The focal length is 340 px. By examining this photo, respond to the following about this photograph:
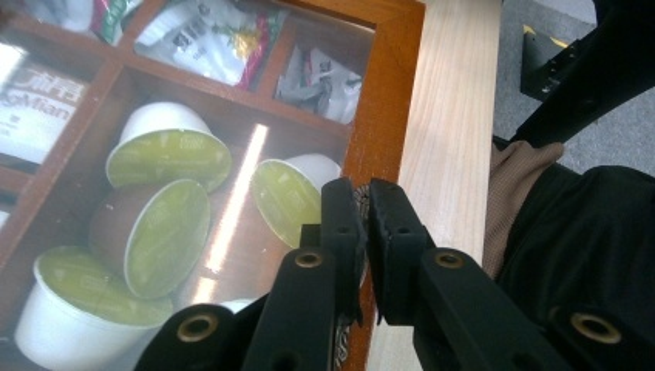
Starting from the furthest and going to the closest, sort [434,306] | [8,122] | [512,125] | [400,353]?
[512,125] > [400,353] > [8,122] > [434,306]

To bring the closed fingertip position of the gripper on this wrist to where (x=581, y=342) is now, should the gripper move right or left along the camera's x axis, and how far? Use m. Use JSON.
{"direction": "right", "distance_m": 0.032}

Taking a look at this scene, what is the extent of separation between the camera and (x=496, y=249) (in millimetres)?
288

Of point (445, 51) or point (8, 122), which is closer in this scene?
point (8, 122)

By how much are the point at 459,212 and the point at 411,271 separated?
0.165m

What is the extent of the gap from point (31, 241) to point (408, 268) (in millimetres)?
133

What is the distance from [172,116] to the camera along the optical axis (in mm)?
148

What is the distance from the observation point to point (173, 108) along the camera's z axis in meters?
0.151

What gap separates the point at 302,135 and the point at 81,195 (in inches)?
3.75

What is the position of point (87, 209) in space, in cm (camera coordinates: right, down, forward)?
(-9.6, 0.9, 13.3)

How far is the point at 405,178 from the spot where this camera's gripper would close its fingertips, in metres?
0.120

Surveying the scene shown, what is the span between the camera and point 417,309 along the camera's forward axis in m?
0.080

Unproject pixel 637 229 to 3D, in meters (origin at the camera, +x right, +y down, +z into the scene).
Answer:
(0.248, 0.035, 0.267)

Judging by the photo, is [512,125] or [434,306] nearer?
[434,306]

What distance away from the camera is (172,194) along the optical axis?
0.420 ft

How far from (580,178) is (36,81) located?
15.55 inches

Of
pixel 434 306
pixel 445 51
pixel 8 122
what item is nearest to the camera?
pixel 434 306

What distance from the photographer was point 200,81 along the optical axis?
15.7 cm

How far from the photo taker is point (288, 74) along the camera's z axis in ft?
0.561

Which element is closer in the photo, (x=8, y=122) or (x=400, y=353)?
(x=8, y=122)

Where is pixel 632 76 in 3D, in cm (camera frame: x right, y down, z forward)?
(29.9, -10.7, 32.7)

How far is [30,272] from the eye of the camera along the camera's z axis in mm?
119

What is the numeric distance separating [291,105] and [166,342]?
127 mm

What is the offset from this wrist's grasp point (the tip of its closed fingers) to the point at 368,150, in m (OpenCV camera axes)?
(0.008, -0.023, 0.037)

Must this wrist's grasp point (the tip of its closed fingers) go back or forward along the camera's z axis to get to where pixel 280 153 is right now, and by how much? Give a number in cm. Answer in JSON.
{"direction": "forward", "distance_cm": 4.5}

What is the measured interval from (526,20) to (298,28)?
1.754m

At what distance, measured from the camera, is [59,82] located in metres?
0.146
